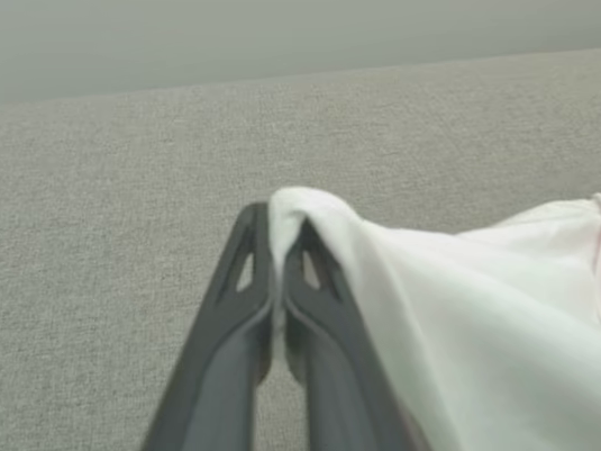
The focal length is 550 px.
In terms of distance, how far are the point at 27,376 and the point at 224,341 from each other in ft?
0.587

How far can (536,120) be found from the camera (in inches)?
13.66

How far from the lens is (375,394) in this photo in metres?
0.069

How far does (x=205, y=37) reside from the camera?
604 mm

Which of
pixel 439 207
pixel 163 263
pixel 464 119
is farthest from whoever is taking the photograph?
pixel 464 119

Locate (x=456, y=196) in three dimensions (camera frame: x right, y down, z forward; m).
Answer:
(0.081, -0.016, 0.291)

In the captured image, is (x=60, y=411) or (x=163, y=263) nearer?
(x=60, y=411)

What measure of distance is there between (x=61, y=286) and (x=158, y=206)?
0.066 metres

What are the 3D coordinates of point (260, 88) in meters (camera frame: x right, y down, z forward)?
(-0.030, -0.103, 0.400)

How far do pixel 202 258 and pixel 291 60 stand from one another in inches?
16.84

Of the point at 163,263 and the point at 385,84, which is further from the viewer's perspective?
the point at 385,84

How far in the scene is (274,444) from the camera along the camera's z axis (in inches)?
7.68

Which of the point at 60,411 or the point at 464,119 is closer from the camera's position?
the point at 60,411

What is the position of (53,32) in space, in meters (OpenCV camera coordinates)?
(-0.279, -0.219, 0.582)

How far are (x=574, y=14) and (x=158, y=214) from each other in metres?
0.567

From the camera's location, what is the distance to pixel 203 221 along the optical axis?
28.0cm

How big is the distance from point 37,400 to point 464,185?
227 mm

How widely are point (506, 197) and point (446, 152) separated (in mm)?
46

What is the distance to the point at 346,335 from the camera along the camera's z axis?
76 mm

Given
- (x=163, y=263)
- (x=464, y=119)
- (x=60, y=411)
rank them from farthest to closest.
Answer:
1. (x=464, y=119)
2. (x=163, y=263)
3. (x=60, y=411)

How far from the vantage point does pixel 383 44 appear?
2.064ft

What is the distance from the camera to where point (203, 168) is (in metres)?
0.312

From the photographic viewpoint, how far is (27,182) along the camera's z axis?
308 millimetres
